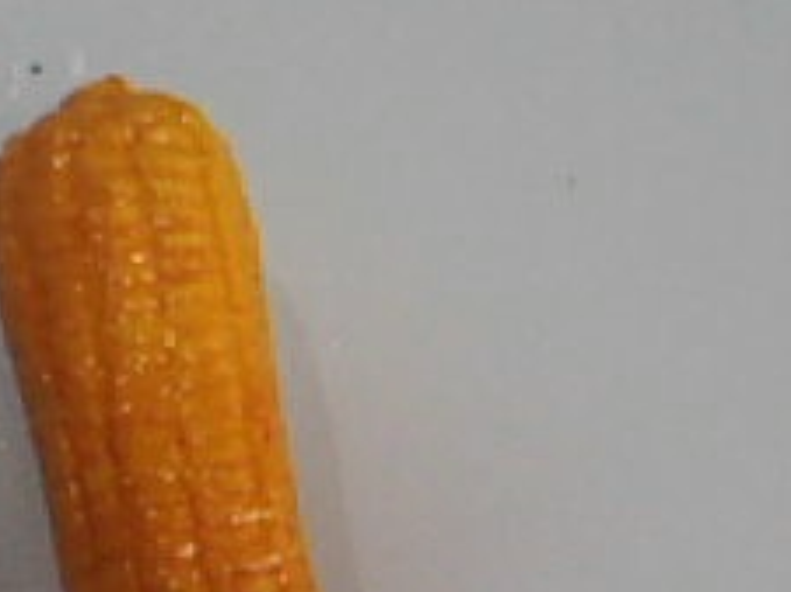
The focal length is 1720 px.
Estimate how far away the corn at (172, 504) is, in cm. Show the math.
Actual size ≈ 3.7 cm
Endpoints: (55, 531), (291, 477)
Apparent size = √((291 - 55)² + (531 - 477)²) = 242 px
Depth = focal length · actual size / apparent size = 1720 · 3.7 / 242 = 26.3 cm
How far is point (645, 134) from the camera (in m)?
0.321
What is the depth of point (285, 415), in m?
0.278
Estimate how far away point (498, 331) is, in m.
0.311
